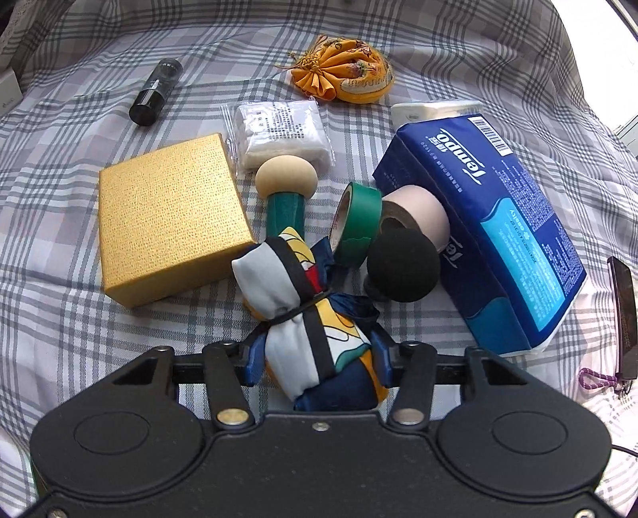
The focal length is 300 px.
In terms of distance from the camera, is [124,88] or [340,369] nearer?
[340,369]

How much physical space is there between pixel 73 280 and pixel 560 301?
32.0cm

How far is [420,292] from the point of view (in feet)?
0.484

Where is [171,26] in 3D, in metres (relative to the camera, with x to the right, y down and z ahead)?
(-0.205, -0.319, 0.271)

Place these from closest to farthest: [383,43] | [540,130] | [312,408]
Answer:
[312,408]
[383,43]
[540,130]

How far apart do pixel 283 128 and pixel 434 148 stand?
0.334 ft

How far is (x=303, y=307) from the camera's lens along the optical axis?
0.419 feet

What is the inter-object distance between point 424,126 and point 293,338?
149 mm

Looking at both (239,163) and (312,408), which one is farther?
(239,163)

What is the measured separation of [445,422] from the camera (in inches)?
2.16

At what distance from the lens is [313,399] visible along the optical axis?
0.115 m

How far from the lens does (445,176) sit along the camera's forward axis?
0.159 m

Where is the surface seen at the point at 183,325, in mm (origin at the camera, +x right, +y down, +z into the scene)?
(-81, 38, 158)

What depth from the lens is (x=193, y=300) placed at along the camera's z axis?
0.536ft

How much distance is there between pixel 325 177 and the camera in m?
0.210

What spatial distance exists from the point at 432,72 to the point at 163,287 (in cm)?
37.9

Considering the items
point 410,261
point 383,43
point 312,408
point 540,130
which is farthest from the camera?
point 540,130

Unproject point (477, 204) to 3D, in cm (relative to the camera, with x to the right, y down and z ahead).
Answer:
(9.0, -3.2, 15.4)

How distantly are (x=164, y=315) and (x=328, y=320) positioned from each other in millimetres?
102

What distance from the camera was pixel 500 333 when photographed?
16.3cm

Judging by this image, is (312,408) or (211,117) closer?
(312,408)

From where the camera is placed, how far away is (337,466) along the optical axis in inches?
1.82
